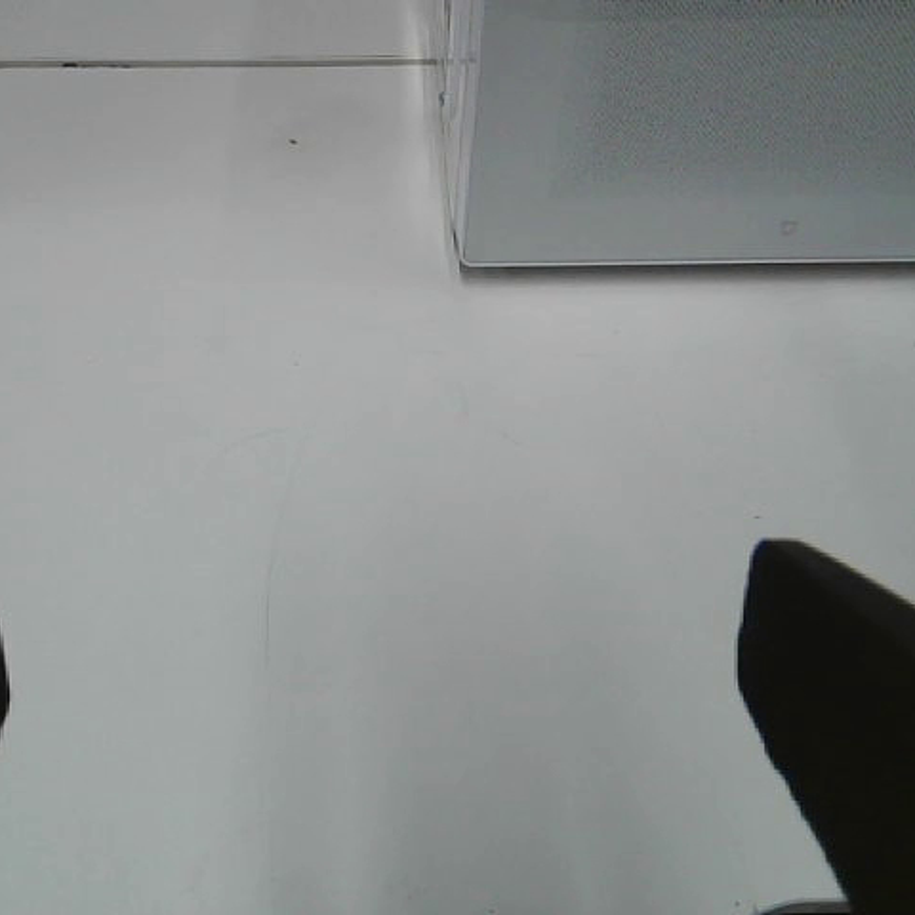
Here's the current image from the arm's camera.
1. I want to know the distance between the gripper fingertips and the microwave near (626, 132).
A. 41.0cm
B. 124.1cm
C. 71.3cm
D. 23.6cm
A
